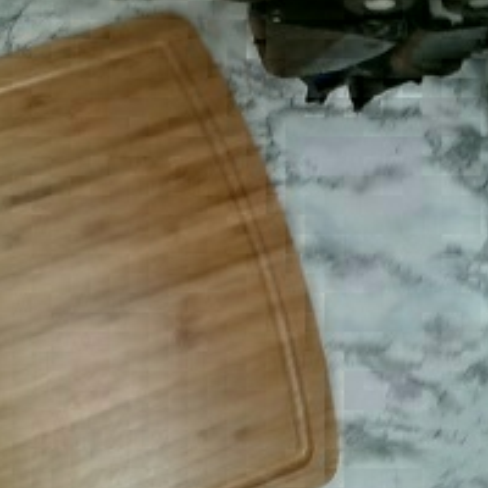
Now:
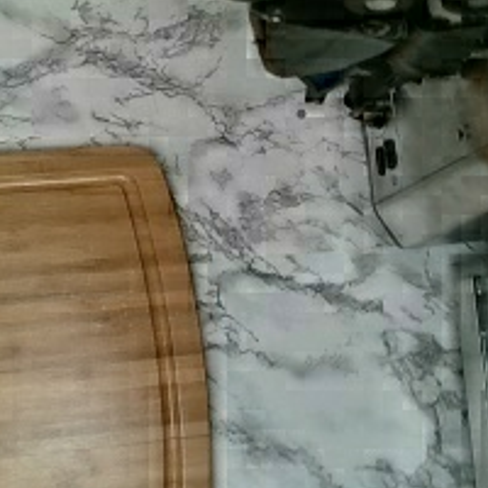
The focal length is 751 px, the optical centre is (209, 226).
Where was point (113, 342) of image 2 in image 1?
[190, 195]
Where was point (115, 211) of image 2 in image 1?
[161, 75]
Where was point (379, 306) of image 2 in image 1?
[416, 110]
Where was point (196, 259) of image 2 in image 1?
[242, 108]
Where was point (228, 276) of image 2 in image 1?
[274, 117]
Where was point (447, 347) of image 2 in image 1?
[486, 132]
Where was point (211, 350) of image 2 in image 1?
[276, 186]
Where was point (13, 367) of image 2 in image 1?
[106, 238]
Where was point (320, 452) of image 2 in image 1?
[396, 253]
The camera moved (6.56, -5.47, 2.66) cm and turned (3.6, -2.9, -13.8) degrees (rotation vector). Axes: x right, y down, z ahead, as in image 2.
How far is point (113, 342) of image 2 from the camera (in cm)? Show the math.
Same point in image 1: (190, 195)
Lens distortion: small
With the camera's turn undone = (190, 195) rotated by (-3.6, 2.9, 13.8) degrees = (230, 243)
Shift in x = 230 − 113 = 117 px
Pixels from centre = 230 − 209 = 21 px
Depth = (focal length × move right − pixels from centre × move ahead) / shift = (751 × 6.56 − 21 × 2.66) / 117 = (4926.56 − 55.86) / 117 = 4870.7 / 117 = 41.6 cm
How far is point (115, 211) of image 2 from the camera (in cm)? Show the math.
Same point in image 1: (161, 75)
Lens distortion: small
With the camera's turn undone = (161, 75) rotated by (-3.6, 2.9, 13.8) degrees = (230, 121)
Shift in x = 230 − 115 = 115 px
Pixels from centre = 230 − 209 = 21 px
Depth = (focal length × move right − pixels from centre × move ahead) / shift = (751 × 6.56 − 21 × 2.66) / 115 = (4926.56 − 55.86) / 115 = 4870.7 / 115 = 42.4 cm
